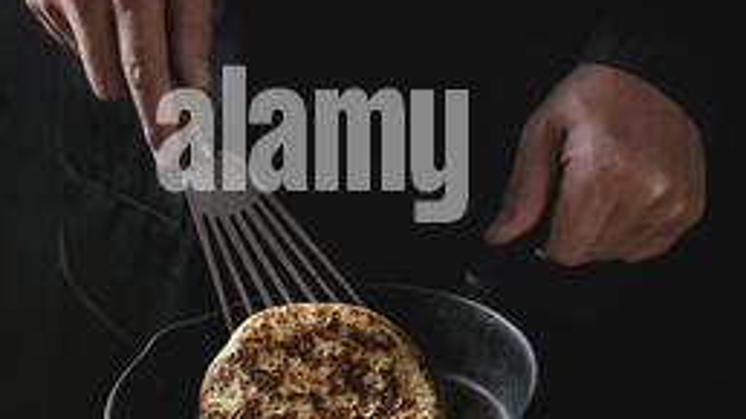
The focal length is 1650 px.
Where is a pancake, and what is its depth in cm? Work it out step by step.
Location: (316, 403)
Edge pixels: (200, 414), (438, 391)
Apparent span = sqrt((438 - 200)**2 + (414 - 391)**2) = 239 px
True span ~ 11.7 cm
Distance from the camera = focal length * true span / apparent span = 1650 * 11.7 / 239 = 80.8 cm
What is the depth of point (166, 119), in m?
0.774
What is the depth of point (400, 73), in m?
0.953
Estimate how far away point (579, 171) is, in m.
0.823
